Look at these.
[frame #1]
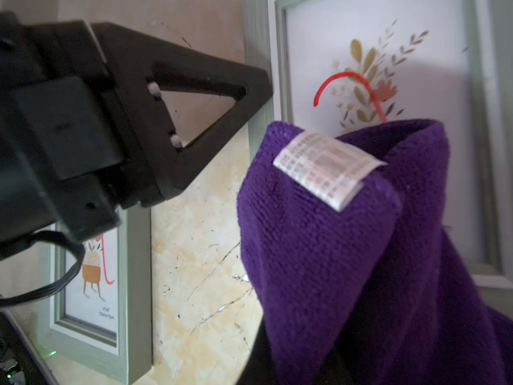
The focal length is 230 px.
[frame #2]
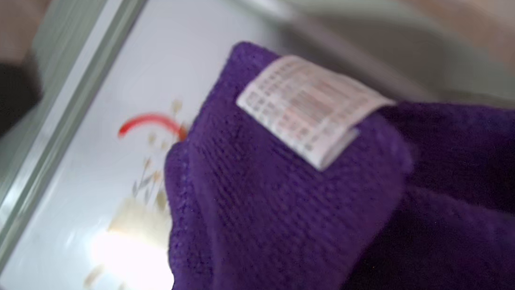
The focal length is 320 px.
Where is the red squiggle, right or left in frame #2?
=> left
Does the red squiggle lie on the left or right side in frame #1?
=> right
